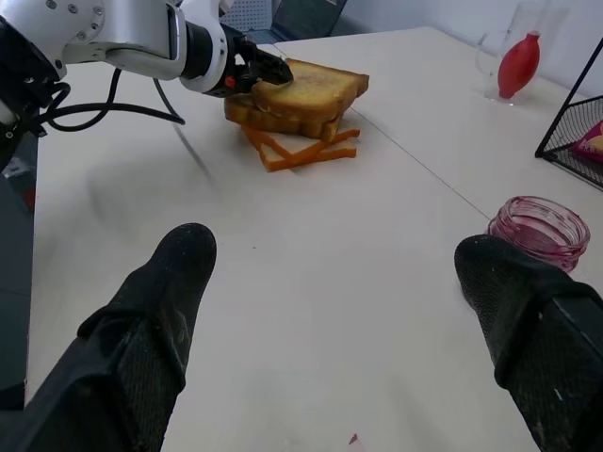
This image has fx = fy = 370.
The depth of pixel (91, 32) is 0.258 m.
Measured from the camera, pixel (150, 290) is 0.071 m away.
The z-distance from the camera to pixel (42, 103) is 0.251 m.
In this image, the depth of pixel (21, 24) is roughly 0.233 m.
In this photo, of pixel (220, 227) and pixel (243, 321), the one closer to the camera is pixel (243, 321).
The camera's distance to pixel (574, 187) comes out to 0.401 m.
